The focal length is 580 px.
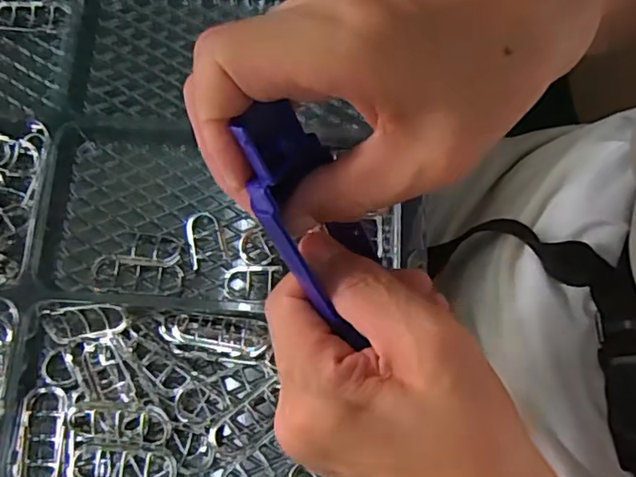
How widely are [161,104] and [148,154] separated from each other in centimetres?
3.5

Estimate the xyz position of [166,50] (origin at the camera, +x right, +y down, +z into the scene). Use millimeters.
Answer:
(-98, -121, 377)

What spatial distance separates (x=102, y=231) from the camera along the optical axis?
1.125 ft

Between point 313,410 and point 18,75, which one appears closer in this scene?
point 313,410

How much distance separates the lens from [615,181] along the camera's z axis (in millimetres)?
334

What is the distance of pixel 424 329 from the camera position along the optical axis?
20.4 centimetres

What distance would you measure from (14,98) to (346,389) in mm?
294

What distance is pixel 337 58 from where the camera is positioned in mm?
175

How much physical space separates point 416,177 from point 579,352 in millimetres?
163

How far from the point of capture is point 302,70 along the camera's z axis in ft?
0.585

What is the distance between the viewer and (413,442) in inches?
7.83

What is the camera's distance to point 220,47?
7.06 inches

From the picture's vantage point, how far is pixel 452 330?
20.6cm

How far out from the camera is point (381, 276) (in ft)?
0.716

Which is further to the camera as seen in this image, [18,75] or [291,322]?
[18,75]

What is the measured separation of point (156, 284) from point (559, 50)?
238 mm

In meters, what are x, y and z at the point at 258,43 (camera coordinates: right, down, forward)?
(-0.018, -0.059, 0.177)

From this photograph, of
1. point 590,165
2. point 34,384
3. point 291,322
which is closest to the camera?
point 291,322

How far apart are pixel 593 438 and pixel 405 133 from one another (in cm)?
20.0

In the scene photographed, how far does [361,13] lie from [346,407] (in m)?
0.128

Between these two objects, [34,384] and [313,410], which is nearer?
[313,410]

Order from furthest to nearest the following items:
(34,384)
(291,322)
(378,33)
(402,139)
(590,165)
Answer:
(590,165), (34,384), (291,322), (402,139), (378,33)

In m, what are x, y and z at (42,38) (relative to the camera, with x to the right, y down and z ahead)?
(-0.177, -0.129, 0.374)
